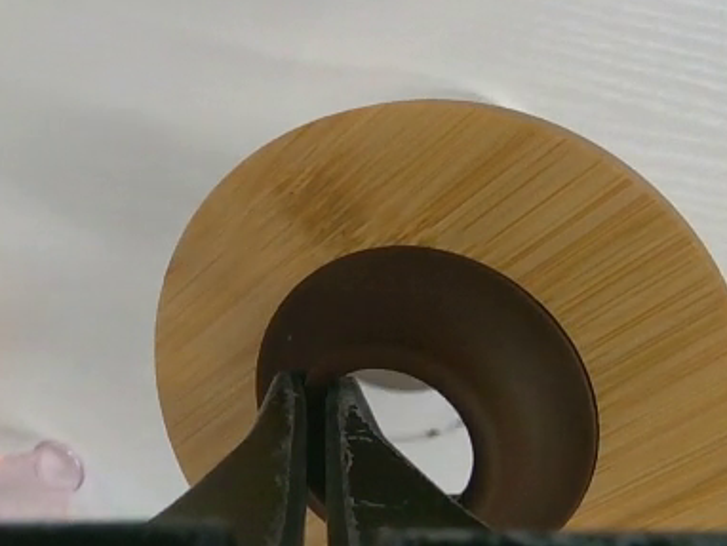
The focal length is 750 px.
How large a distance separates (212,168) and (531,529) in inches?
9.13

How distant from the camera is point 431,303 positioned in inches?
5.31

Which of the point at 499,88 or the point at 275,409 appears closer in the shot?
the point at 275,409

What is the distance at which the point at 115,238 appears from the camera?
13.66 inches

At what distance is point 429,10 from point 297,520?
0.24 m

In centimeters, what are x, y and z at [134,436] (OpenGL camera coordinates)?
(-12.0, -8.6, -38.1)

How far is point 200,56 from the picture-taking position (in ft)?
1.02

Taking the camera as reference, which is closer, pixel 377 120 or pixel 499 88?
pixel 377 120

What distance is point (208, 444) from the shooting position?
0.16 meters

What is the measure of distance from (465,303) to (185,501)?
0.07m

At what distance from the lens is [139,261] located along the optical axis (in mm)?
347

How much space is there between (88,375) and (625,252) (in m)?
0.32

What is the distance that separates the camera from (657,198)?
0.13 m

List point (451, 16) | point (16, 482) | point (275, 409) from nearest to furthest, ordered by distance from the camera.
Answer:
point (275, 409), point (451, 16), point (16, 482)

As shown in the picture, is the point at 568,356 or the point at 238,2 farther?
the point at 238,2

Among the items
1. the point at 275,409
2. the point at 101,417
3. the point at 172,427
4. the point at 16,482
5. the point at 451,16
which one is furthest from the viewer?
the point at 16,482

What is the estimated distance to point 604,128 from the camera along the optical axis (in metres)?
0.28

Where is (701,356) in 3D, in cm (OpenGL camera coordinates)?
(5.8, -1.4, -12.9)

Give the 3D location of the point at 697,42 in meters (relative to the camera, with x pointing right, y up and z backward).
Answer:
(0.117, 0.081, -0.268)

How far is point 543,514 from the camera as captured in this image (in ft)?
0.44

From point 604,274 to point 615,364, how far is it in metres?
0.02

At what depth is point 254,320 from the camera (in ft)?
0.50

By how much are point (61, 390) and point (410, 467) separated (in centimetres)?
33.6
